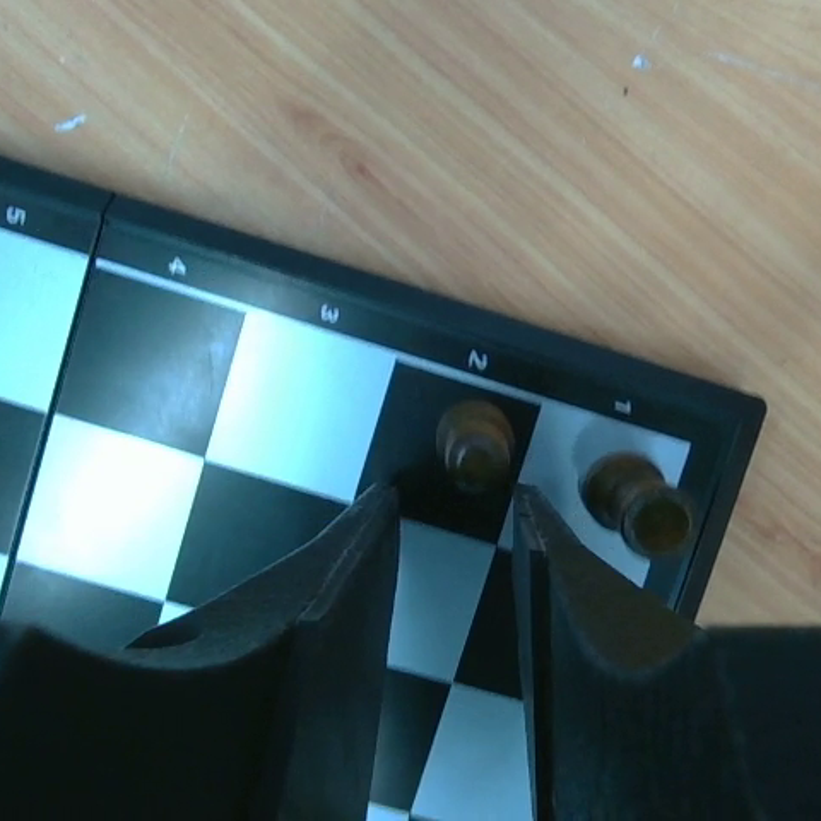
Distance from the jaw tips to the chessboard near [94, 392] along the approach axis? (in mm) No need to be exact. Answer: About 16 mm
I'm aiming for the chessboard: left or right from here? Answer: Left
